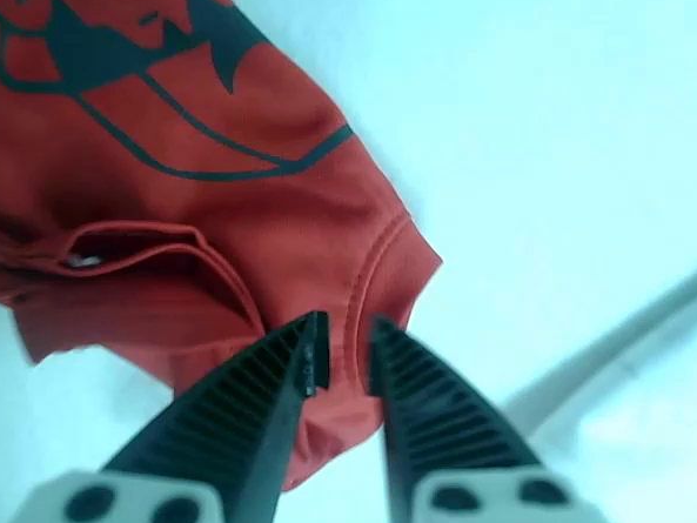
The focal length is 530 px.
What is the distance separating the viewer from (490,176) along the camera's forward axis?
19.2cm

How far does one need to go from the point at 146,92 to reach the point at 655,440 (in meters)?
0.231

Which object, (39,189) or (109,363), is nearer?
(39,189)

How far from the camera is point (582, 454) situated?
0.694 ft

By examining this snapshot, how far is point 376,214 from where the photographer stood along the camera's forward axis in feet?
0.603

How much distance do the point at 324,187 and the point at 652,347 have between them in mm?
146

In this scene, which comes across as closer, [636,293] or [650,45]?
[650,45]

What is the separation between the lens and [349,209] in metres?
0.183

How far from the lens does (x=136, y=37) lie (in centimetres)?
17.2

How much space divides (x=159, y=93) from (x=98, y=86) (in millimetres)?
19

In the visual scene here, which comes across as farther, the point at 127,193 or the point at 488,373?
the point at 488,373

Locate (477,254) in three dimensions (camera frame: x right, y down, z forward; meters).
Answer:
(0.049, -0.003, 0.202)

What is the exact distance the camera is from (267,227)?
180 millimetres

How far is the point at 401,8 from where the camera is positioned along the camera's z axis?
172mm

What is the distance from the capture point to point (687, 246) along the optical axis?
8.02 inches

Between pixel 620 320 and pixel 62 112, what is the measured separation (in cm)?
21.9

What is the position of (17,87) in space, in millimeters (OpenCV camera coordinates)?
(-108, -57, 175)

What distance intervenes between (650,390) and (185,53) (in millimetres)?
211

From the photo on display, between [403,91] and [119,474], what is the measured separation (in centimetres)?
14.5

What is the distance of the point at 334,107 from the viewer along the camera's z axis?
0.179 meters

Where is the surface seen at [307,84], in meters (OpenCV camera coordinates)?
(-0.014, -0.059, 0.176)
